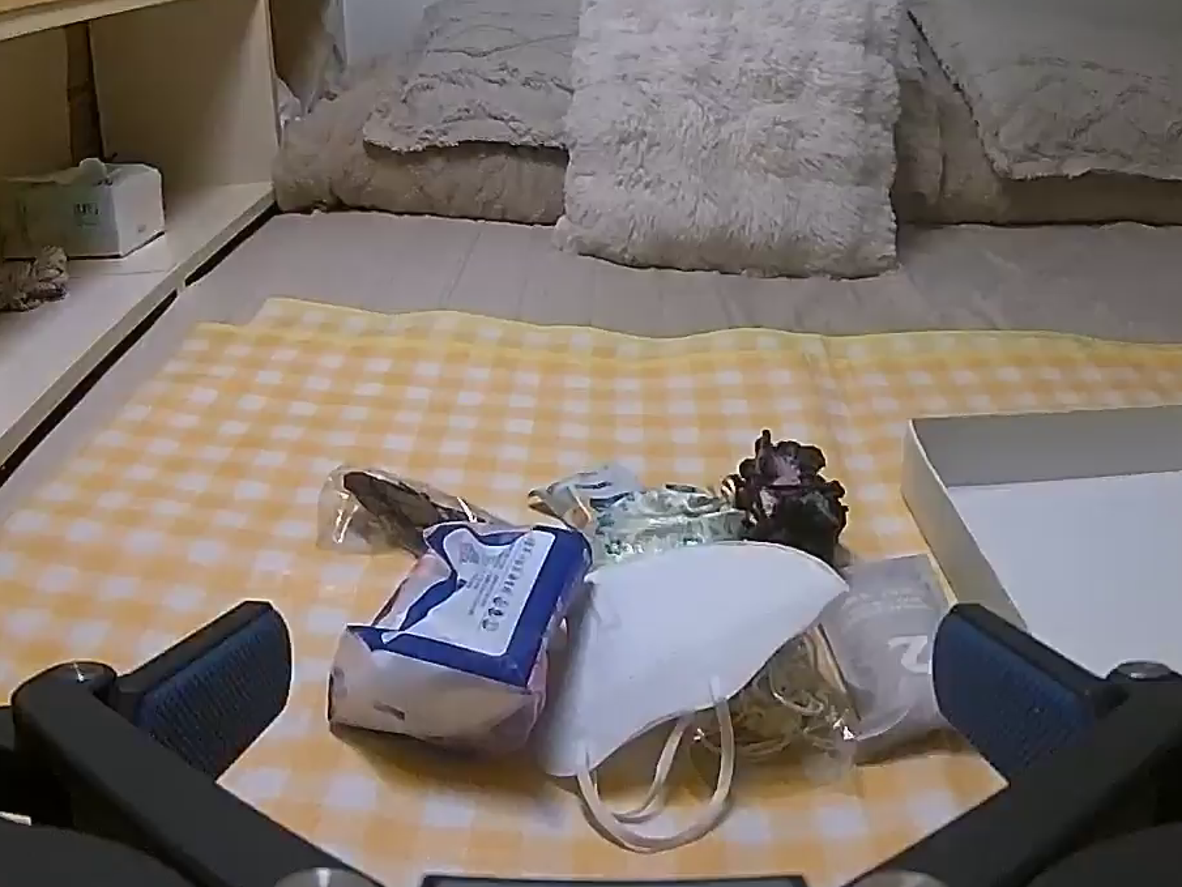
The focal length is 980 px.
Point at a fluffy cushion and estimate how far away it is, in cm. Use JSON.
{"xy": [733, 111], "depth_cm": 96.5}
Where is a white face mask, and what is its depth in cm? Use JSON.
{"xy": [675, 630], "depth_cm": 41.4}
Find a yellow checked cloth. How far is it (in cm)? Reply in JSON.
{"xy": [182, 512], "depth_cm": 52.9}
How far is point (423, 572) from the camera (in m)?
0.448
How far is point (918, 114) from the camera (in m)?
1.131
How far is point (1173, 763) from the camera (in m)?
0.078
